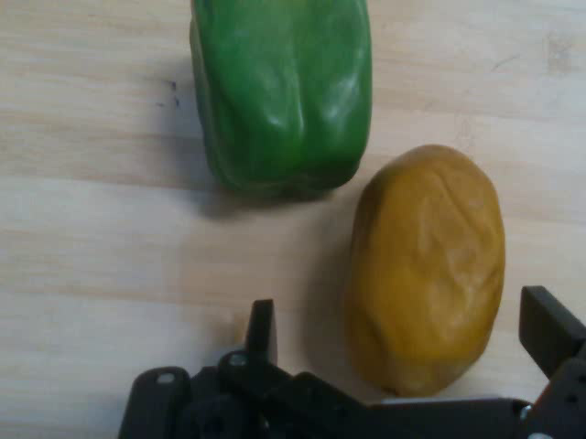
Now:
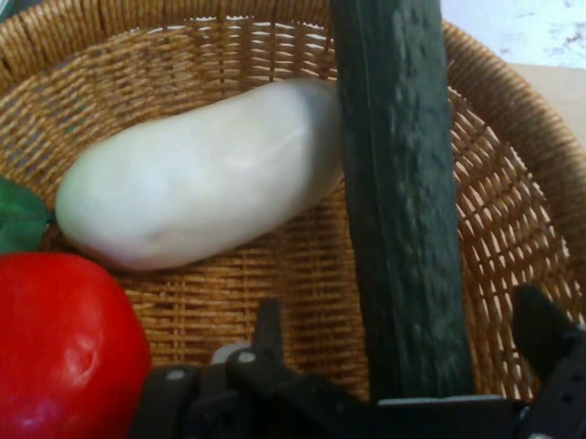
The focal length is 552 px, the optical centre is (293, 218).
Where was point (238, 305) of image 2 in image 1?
out of view
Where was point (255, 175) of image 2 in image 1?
out of view
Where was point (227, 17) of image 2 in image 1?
out of view
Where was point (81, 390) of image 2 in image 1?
out of view
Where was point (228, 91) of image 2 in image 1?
out of view
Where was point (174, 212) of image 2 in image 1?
out of view
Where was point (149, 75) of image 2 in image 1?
out of view
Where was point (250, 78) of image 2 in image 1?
out of view
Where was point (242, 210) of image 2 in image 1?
out of view
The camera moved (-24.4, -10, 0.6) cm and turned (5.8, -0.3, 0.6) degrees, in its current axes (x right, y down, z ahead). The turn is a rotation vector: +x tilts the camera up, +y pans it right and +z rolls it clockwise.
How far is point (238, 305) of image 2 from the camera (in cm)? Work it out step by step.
In image 1: out of view, so can't triangulate
Depth ≈ 24.1 cm
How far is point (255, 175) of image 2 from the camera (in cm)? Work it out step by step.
In image 1: out of view, so can't triangulate
Depth ≈ 21.5 cm
